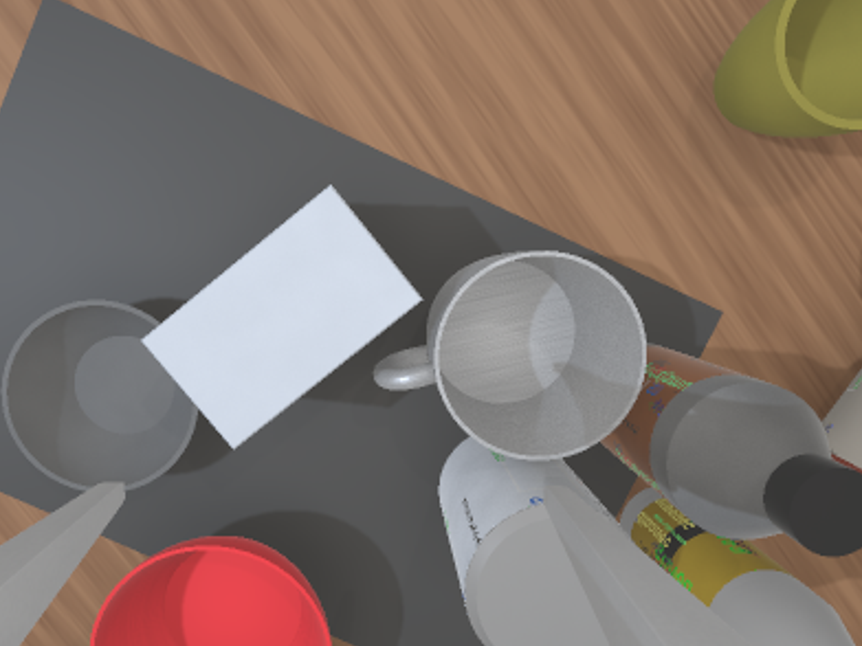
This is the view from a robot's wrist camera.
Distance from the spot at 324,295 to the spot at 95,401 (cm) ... 17.8
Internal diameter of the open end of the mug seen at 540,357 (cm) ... 8.8
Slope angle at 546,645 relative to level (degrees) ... 0
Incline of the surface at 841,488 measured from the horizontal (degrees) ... 0
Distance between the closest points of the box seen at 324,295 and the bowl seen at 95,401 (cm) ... 1.0
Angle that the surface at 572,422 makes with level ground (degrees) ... 89
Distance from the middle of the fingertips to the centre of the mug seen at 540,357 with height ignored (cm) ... 8.0
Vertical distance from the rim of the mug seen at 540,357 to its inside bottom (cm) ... 7.8
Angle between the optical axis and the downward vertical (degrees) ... 9
